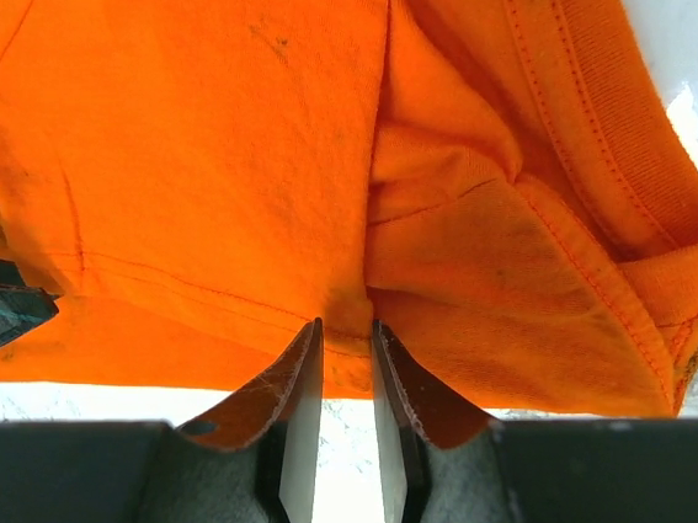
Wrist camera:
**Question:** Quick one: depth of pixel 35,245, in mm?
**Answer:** Estimated at 202 mm.

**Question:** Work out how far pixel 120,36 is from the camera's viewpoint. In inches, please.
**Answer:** The depth is 5.8 in.

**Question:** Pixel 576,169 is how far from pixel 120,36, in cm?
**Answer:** Around 13.6 cm, point to point.

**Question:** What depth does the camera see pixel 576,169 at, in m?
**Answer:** I'd estimate 0.112 m.

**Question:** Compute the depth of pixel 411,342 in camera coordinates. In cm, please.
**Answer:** It's about 14.9 cm away.

